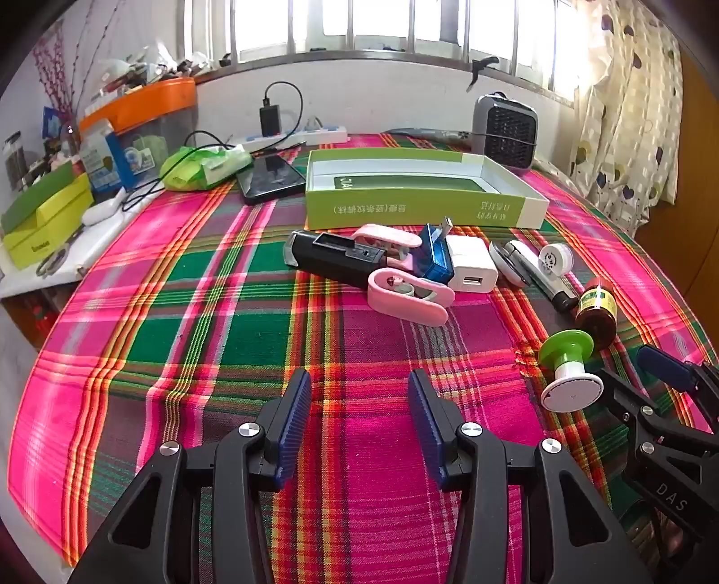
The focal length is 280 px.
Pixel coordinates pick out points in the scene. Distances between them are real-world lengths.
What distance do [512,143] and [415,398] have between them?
44.2 cm

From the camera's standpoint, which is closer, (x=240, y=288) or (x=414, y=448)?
(x=414, y=448)

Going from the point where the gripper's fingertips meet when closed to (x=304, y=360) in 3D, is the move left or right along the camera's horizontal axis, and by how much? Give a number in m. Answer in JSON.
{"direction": "left", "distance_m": 0.027}

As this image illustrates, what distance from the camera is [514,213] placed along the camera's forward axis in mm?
228

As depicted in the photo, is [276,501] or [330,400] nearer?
[276,501]

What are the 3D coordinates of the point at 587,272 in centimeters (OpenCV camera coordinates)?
(21.7, -3.2, 19.6)

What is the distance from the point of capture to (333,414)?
11.6 centimetres

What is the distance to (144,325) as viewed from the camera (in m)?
0.151

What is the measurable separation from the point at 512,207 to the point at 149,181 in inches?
24.84

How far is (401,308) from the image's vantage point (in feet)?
0.493

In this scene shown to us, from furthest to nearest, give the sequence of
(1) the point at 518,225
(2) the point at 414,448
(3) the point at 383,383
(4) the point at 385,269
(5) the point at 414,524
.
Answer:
(1) the point at 518,225 > (4) the point at 385,269 > (3) the point at 383,383 > (2) the point at 414,448 > (5) the point at 414,524

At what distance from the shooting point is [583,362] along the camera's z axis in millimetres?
111

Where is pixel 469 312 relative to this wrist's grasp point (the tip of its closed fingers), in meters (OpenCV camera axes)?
(0.068, -0.031, 0.029)

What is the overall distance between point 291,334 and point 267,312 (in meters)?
0.024

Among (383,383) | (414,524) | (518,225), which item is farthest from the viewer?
(518,225)

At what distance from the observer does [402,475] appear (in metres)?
0.096

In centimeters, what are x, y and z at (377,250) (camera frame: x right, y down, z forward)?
(1.2, -3.5, 17.1)

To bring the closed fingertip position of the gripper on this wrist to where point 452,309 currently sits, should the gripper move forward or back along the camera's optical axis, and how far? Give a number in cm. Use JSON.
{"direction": "forward", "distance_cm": 3.1}

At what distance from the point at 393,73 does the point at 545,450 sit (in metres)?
0.708

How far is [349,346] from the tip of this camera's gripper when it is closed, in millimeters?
19

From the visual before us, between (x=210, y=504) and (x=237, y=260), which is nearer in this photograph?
(x=210, y=504)

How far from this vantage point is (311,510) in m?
0.085

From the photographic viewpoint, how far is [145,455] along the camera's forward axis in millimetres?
91

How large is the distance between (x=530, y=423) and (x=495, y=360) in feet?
0.131

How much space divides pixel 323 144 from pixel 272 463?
0.539 meters

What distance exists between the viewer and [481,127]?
1.111 ft

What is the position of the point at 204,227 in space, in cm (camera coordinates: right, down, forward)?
(-15.6, -7.9, 24.0)
